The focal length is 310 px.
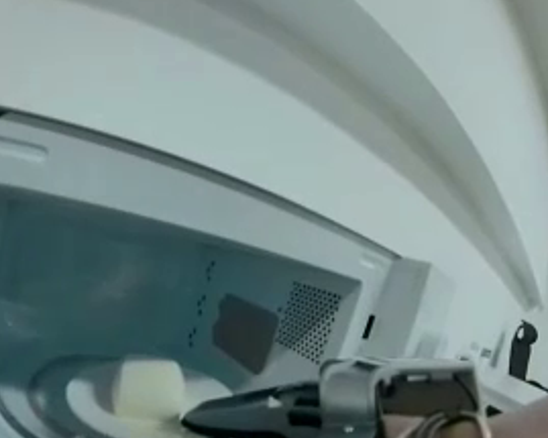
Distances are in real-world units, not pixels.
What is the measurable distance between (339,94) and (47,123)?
2.503 ft

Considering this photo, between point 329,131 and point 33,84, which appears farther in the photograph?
point 329,131

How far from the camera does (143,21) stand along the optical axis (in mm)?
466

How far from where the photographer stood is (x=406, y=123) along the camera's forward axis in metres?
1.000

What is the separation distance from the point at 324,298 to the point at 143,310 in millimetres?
254

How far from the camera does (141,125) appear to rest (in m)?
0.464

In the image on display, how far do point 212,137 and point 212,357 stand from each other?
1.221 feet

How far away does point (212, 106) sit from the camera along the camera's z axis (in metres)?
0.552

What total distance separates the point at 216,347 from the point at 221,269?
0.348 ft

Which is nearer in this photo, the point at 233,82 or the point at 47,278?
the point at 47,278

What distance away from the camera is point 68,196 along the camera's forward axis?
0.115 metres

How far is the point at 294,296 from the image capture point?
31.0 cm

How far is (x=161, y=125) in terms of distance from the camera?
1.597 ft

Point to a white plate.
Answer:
(72, 394)

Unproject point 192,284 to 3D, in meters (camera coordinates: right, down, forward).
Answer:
(-0.116, 0.095, 0.441)

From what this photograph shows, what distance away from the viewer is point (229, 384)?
13.03 inches

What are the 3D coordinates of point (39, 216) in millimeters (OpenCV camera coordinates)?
(-274, -16, 300)

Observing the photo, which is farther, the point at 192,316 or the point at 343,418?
the point at 192,316
